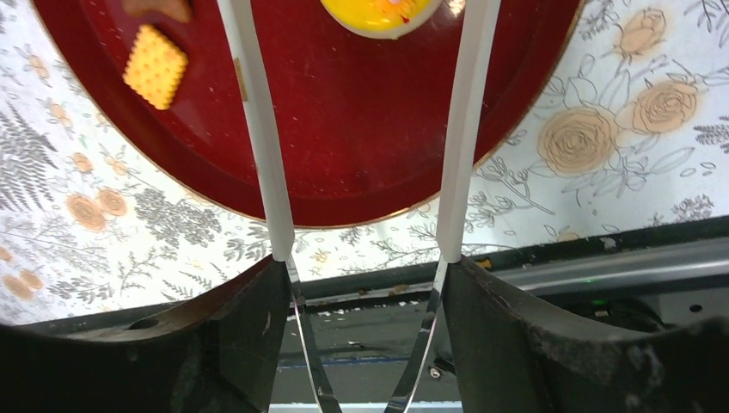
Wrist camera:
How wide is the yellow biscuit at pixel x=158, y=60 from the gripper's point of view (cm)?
~3.6 cm
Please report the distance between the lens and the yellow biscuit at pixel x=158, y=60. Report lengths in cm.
~23.2 cm
